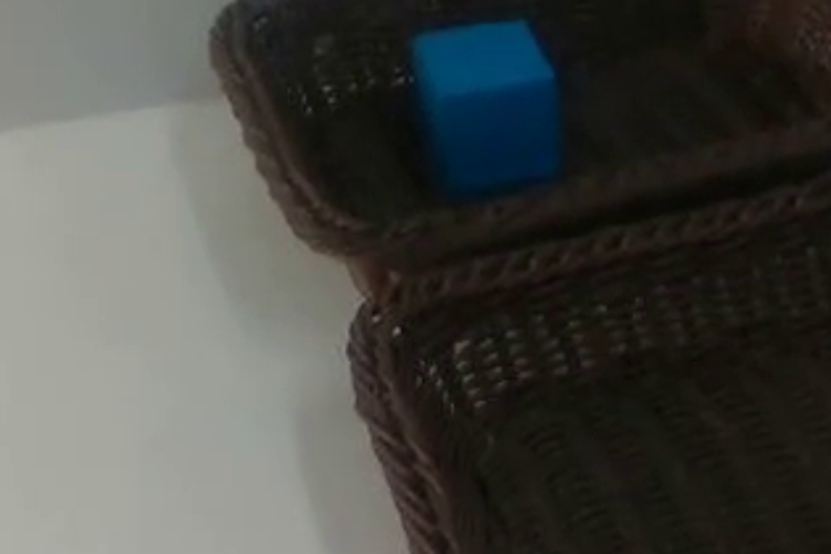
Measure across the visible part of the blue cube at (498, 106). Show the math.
Physical size ≈ 5.9 cm
Edge pixels: (416, 120), (557, 97)
Size in the image = √((557 - 416)² + (120 - 97)²) = 143 px
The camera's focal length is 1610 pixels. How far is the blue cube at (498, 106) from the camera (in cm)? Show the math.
Distance = focal length × physical size / size in the image = 1610 × 5.9 / 143 = 66.4 cm
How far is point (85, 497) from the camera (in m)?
0.579
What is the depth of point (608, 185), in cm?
59.8
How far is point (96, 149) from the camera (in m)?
0.743
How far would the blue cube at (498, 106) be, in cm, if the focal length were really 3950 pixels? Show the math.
Distance = focal length × physical size / size in the image = 3950 × 5.9 / 143 = 163.0 cm
